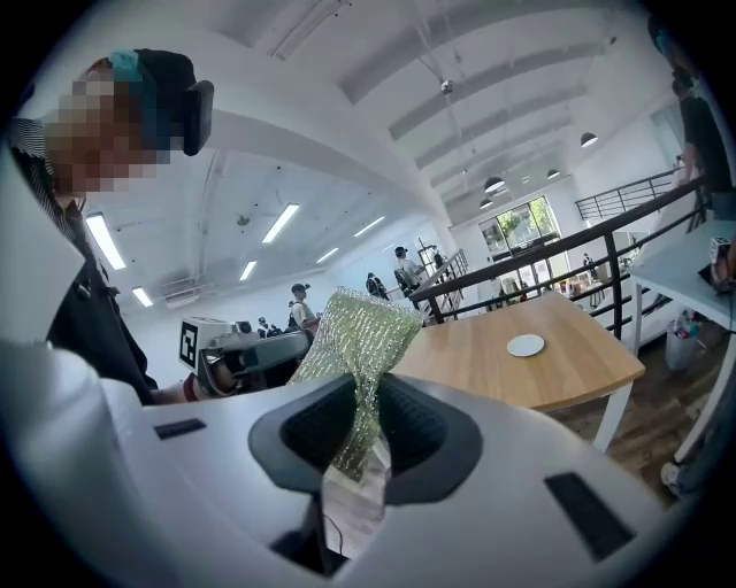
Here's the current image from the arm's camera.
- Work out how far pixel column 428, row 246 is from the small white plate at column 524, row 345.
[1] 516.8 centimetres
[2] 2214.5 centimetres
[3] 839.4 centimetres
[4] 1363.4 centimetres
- 1
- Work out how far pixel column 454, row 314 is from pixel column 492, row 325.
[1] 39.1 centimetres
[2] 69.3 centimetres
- 1
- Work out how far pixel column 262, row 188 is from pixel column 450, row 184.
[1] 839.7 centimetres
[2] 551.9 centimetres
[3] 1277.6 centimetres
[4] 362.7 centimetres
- 2
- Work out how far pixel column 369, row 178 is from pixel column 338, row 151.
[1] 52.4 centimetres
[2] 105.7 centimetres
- 1
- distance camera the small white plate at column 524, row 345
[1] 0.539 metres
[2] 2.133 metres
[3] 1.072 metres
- 1
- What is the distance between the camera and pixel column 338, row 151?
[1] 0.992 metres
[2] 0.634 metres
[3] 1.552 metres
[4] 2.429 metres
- 1
